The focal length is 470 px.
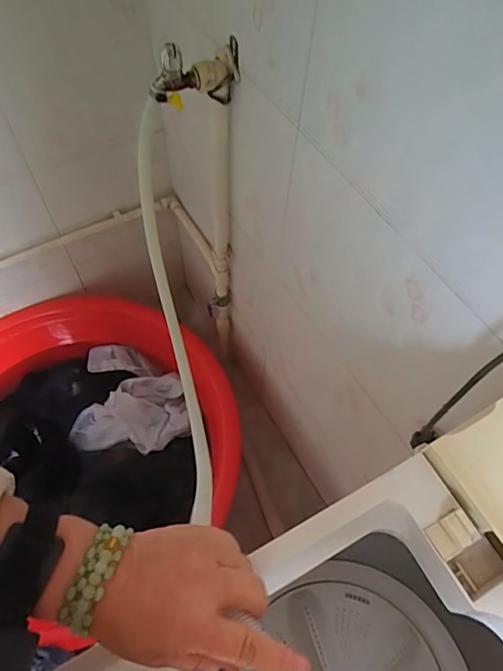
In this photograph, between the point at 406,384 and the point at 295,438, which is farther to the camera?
the point at 295,438

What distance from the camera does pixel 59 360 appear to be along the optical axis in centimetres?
130.5

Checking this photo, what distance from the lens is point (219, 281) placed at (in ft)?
3.571

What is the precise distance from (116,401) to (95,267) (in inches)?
13.83

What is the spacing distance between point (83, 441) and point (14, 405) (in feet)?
0.711

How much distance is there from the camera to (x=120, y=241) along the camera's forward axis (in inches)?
46.25

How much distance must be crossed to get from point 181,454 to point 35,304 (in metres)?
0.547

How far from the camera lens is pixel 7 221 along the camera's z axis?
3.366 feet

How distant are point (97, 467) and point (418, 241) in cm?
97.1

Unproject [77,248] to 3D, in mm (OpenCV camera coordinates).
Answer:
(-419, -208, 1138)

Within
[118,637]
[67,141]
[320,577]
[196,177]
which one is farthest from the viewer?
[196,177]

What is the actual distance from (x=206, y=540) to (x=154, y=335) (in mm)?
979

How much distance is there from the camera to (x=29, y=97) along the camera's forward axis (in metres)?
0.966

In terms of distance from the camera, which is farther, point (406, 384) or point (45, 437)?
point (45, 437)

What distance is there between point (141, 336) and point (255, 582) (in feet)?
3.367

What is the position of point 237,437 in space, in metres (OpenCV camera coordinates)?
(-0.034, 0.244, 1.131)

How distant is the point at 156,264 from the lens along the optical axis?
92.7cm

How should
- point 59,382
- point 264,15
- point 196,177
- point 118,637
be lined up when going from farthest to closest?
point 59,382 > point 196,177 > point 264,15 > point 118,637

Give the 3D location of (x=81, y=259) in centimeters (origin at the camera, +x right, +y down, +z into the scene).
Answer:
(-42.4, -18.8, 117.9)

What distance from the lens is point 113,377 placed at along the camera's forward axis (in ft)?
4.148

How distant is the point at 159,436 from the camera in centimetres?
117.0

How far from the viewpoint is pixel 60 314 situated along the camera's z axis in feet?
4.123
